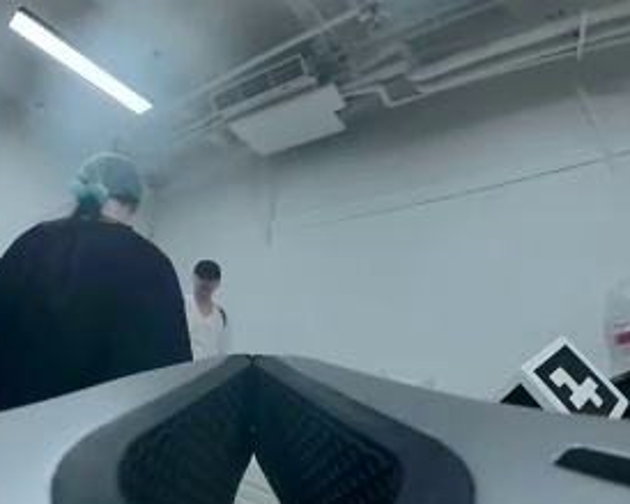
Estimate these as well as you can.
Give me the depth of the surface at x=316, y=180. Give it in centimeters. It's 308.8 centimeters away.
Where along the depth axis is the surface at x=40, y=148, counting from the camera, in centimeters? Roughly 280.5 centimeters.
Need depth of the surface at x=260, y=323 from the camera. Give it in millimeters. That's 2985 millimeters.
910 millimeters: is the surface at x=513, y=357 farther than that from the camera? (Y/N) Y
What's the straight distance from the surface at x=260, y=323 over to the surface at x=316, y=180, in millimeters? About 1352 millimeters, straight-line.
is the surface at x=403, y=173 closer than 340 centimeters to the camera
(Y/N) Y
